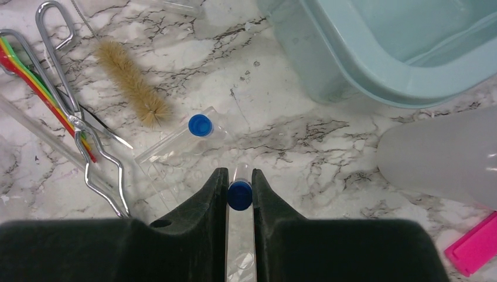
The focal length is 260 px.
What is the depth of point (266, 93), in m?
0.235
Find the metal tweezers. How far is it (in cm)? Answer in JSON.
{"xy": [71, 110], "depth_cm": 23.4}
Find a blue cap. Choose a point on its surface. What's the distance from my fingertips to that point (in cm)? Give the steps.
Where the fingertips would meet: at (241, 174), depth ≈ 14.9 cm
Blue cap: at (199, 123), depth ≈ 14.7 cm
Ahead = object depth - fingertip depth = 14.7 - 14.9 = -0.2 cm
Right of the fingertips ≈ -2.4 cm
Down from the fingertips ≈ -3.0 cm
Straight-line distance = √(ahead² + right² + down²) = √((-0.2)² + (-2.4)² + (-3.0)²) = 3.8 cm
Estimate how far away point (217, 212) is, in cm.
9.1
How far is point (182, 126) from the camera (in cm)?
23.5
